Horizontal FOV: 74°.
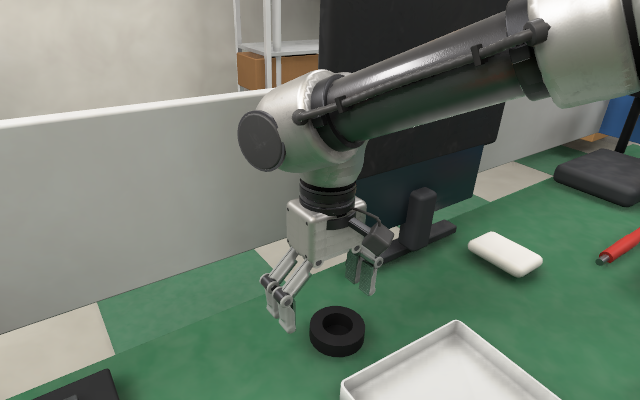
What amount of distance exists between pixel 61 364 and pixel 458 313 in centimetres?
150.9

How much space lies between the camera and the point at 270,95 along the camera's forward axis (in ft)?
1.165

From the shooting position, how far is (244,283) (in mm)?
2005

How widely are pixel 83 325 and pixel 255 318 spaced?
1371 millimetres

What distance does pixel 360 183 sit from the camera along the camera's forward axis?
2.386ft

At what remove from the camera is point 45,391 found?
585 mm

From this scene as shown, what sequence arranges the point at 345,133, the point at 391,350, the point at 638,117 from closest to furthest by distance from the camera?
the point at 345,133, the point at 391,350, the point at 638,117

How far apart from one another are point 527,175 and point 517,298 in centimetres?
281.8

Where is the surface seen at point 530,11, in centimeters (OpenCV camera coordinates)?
(10.9, -9.7, 21.8)

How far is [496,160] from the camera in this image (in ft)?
3.995

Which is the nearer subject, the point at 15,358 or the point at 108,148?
the point at 108,148

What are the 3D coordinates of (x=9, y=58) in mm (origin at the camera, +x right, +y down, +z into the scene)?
(-1853, -845, 2520)

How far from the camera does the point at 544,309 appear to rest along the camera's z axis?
0.771 m

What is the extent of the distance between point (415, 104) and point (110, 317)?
6.088 feet

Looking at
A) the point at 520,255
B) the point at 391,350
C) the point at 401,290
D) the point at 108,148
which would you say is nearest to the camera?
the point at 108,148

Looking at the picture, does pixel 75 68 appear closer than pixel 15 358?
No

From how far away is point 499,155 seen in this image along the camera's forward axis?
1.216 meters

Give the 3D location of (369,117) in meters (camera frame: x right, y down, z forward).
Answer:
(0.036, -0.060, 0.305)

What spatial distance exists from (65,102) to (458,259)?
111.32 inches

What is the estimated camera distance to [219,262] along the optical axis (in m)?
2.145

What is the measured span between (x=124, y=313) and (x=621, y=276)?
175.9 cm

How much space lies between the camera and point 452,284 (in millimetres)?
825
